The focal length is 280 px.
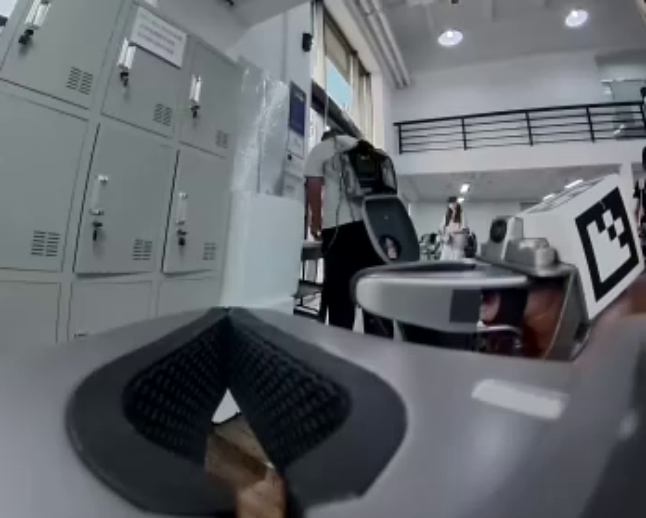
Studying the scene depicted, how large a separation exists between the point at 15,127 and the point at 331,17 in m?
5.321

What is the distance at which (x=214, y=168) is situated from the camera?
0.959m

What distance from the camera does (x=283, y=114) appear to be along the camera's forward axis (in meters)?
1.417

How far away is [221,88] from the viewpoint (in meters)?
0.918

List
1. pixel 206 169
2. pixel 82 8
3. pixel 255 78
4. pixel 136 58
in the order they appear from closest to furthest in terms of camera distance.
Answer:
pixel 82 8 → pixel 136 58 → pixel 206 169 → pixel 255 78

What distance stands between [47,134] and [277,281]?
3.722ft

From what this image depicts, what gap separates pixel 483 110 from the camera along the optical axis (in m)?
5.714

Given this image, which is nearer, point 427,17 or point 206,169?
point 206,169

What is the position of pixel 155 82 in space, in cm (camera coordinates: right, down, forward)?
(-50.6, -54.1, 64.5)

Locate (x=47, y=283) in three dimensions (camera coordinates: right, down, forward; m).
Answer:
(-0.656, 0.112, 0.495)

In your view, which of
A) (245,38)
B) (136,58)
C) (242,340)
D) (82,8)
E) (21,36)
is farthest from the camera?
(245,38)

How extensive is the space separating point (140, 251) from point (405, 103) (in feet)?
23.481

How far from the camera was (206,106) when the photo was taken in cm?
86.6

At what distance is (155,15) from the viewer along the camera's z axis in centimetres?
56.9

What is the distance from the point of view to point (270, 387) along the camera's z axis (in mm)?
95

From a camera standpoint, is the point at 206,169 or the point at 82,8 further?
the point at 206,169

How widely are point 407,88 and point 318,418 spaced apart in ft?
25.230

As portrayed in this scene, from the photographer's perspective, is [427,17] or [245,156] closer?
[245,156]

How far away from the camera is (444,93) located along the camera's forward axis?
19.458ft

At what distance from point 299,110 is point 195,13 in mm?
1354

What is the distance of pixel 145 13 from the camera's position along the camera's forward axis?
53.8cm

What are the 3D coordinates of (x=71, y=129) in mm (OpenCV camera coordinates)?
(-617, -297, 458)

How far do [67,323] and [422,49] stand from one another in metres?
7.276
